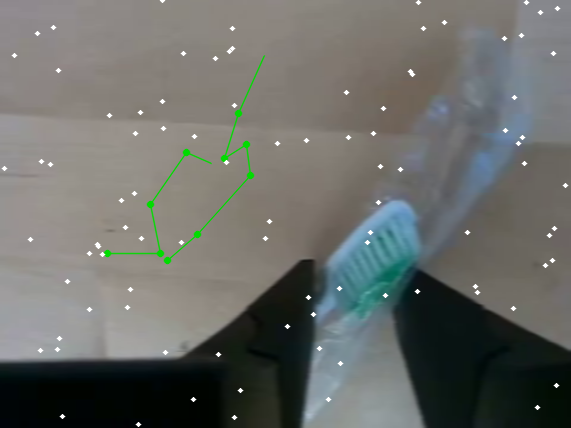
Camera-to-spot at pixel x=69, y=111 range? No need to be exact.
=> around 4 inches
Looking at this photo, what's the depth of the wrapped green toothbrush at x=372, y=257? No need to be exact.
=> around 3 inches
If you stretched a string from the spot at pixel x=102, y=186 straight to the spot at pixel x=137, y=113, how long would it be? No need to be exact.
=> around 1 inch
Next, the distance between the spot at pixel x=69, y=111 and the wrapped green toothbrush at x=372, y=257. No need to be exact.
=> around 3 inches
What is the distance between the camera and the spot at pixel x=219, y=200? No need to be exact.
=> around 4 inches
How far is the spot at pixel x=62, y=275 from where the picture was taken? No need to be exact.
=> around 5 inches
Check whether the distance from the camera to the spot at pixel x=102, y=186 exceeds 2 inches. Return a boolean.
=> true
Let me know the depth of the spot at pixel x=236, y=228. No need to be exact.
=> around 4 inches
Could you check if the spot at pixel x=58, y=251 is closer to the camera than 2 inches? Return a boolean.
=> false
